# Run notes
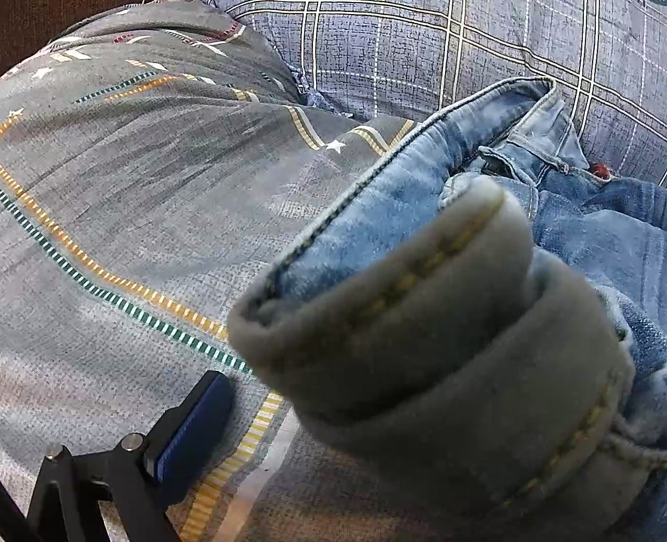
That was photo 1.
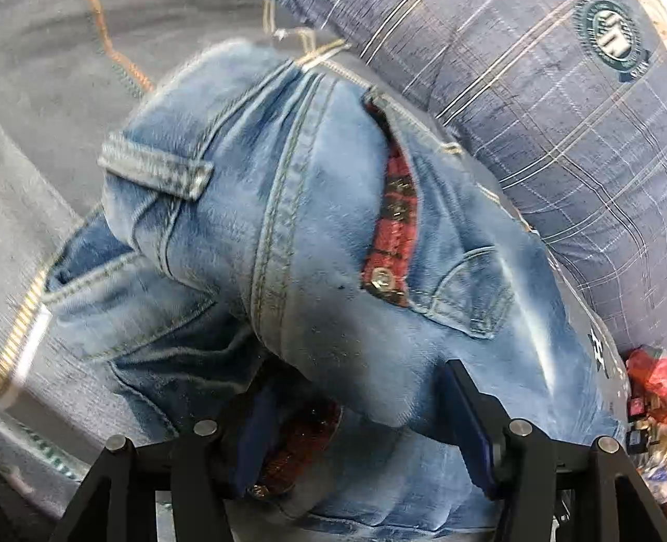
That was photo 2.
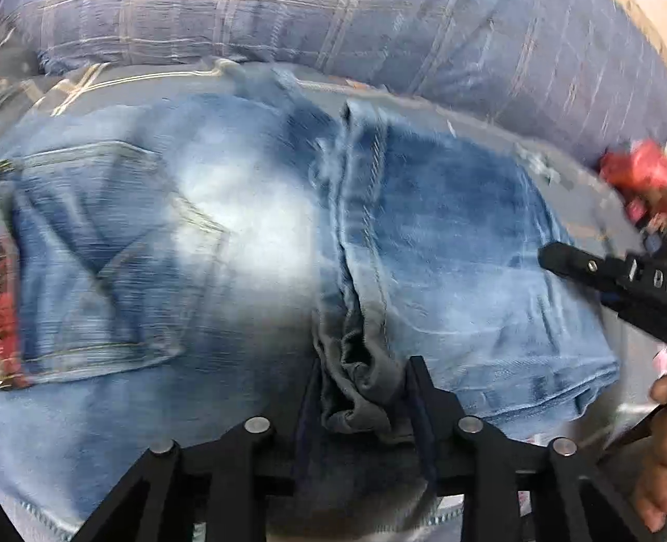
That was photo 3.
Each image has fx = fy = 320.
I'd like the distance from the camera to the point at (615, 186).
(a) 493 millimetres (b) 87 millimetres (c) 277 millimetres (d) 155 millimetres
a
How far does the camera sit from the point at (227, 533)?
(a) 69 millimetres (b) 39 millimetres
b
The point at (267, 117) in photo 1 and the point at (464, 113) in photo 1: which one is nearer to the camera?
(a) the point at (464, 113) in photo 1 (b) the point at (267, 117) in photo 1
a
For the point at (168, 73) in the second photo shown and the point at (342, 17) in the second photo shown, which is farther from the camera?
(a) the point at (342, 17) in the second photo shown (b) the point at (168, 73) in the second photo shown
a
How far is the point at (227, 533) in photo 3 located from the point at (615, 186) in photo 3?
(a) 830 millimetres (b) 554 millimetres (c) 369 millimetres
a
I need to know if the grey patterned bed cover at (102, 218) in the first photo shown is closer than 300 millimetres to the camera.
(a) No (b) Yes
b
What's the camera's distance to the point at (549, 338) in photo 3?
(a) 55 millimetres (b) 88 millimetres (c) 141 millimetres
c
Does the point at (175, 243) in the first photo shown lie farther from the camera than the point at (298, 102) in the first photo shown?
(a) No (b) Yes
a
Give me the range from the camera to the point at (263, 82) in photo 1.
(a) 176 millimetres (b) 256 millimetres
b
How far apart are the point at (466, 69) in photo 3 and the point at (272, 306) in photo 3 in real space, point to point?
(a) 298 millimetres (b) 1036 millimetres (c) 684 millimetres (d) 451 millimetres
d
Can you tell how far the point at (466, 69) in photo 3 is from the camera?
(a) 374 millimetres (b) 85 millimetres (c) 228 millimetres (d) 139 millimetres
a
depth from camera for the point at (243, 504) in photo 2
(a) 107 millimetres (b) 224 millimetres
a
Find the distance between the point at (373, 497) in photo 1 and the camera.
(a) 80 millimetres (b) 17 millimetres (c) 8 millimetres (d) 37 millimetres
a
